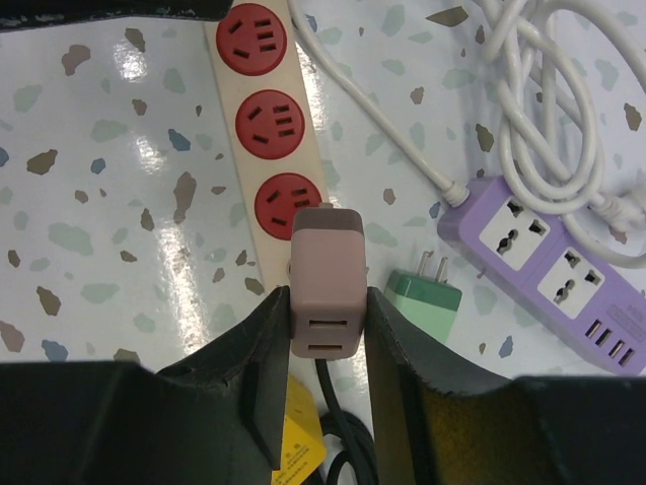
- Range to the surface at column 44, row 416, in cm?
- Approximately 3cm.
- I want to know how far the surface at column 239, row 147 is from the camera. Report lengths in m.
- Around 0.22m.
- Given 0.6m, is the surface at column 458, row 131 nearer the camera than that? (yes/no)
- yes
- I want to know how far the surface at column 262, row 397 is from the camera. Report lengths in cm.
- 8cm from the camera.
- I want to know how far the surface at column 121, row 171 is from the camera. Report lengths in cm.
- Approximately 24cm.
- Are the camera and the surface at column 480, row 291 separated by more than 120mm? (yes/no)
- yes
